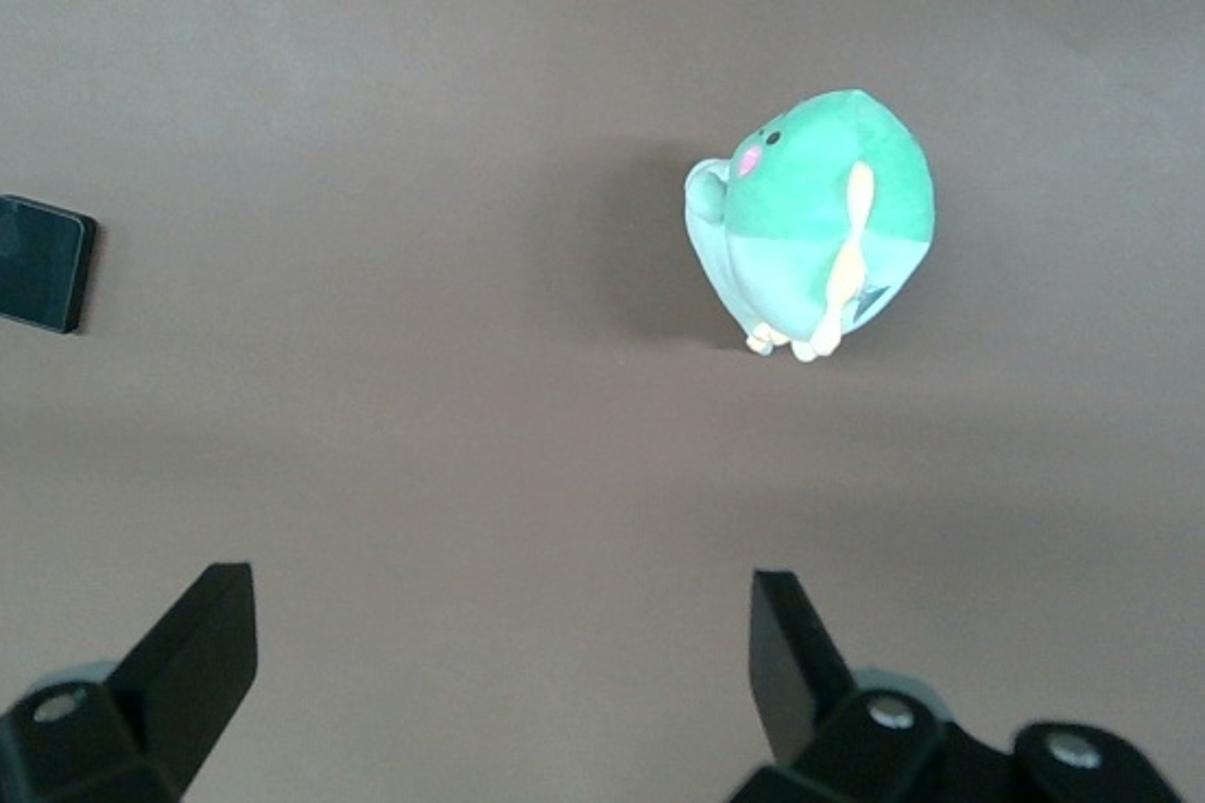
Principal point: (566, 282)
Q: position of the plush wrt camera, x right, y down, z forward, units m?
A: (0.116, -0.027, 0.401)
